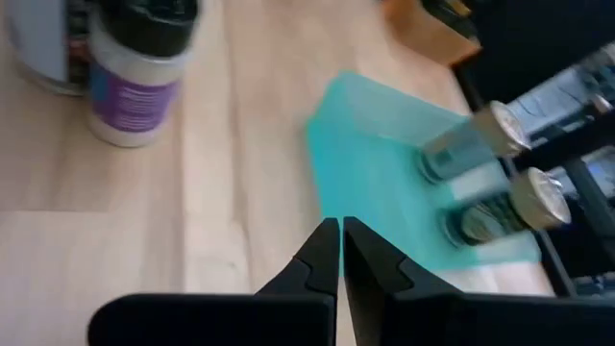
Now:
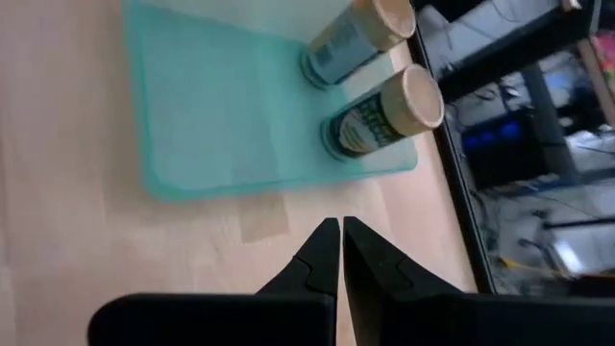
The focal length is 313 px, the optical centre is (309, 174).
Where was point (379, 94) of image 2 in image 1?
[506, 191]
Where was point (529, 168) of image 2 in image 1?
[592, 263]
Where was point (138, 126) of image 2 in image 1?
[320, 214]
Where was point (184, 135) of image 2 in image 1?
hidden
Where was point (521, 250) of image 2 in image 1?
out of view
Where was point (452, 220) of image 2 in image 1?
hidden
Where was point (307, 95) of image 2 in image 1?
[423, 189]
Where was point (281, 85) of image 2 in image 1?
[405, 180]
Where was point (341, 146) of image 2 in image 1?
[463, 234]
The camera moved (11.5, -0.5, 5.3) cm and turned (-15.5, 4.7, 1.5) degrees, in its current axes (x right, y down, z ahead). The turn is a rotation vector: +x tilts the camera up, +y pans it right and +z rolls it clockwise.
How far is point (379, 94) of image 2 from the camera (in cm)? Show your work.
Same point in image 1: (506, 191)
Lens distortion: small
Without the rotation = (506, 191) rotated by (15.5, -4.7, -1.5) degrees = (475, 102)
Parallax in x = 475 − 379 = 96 px
Pixels from centre = 475 − 309 = 166 px
Depth = (focal length × move right − pixels from centre × move ahead) / parallax = (313 × 11.5 − 166 × 5.3) / 96 = (3599.5 − 879.8) / 96 = 2719.7 / 96 = 28.3 cm
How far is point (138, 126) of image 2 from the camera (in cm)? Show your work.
Same point in image 1: (320, 214)
Lens distortion: small
Without the rotation = (320, 214) rotated by (15.5, -4.7, -1.5) degrees = (294, 129)
Parallax in x = 294 − 138 = 156 px
Pixels from centre = 294 − 309 = -15 px
Depth = (focal length × move right − pixels from centre × move ahead) / parallax = (313 × 11.5 − (-15) × 5.3) / 156 = (3599.5 − (-79.5)) / 156 = 3679 / 156 = 23.6 cm
